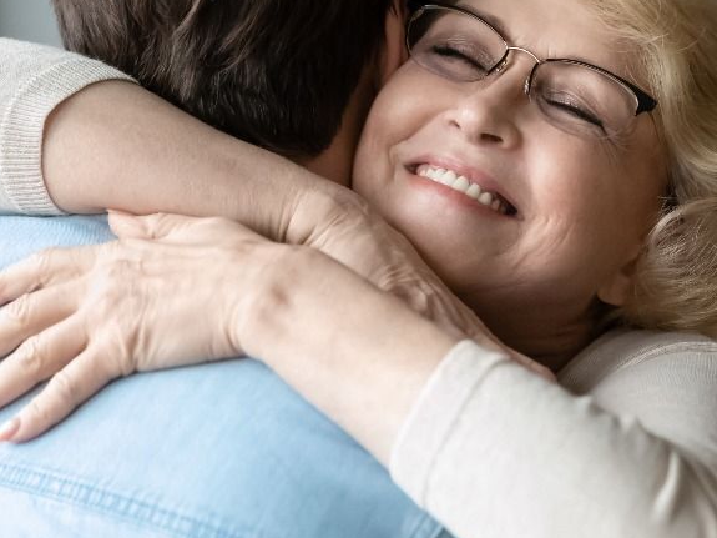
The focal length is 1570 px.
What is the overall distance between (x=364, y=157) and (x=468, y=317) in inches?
9.6

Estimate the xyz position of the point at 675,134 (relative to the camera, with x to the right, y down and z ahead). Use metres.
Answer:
(0.28, -0.12, 1.39)

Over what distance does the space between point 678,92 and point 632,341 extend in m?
0.23

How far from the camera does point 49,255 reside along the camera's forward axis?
3.64ft

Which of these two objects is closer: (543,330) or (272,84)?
(272,84)

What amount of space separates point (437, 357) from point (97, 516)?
223mm

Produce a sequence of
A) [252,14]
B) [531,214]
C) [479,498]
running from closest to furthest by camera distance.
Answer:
1. [479,498]
2. [252,14]
3. [531,214]

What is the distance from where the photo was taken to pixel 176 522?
0.92 m

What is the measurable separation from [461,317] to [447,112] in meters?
0.26

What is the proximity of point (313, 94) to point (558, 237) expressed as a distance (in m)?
0.26

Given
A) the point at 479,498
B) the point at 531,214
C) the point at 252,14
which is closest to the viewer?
the point at 479,498

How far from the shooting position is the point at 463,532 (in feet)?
2.97

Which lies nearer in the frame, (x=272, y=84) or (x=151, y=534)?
(x=151, y=534)

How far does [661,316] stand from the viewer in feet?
4.67

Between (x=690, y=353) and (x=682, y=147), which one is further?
(x=682, y=147)

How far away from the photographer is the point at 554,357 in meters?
1.50

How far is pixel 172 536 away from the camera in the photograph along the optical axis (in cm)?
92

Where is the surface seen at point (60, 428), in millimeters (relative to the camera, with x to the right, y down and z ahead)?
(-186, 100, 993)

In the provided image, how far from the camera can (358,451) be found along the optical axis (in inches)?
37.3

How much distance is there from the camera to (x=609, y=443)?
0.91m

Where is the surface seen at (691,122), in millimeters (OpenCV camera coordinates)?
(298, -131, 1391)

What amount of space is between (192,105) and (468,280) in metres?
0.30

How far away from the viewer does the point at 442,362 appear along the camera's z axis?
935 millimetres
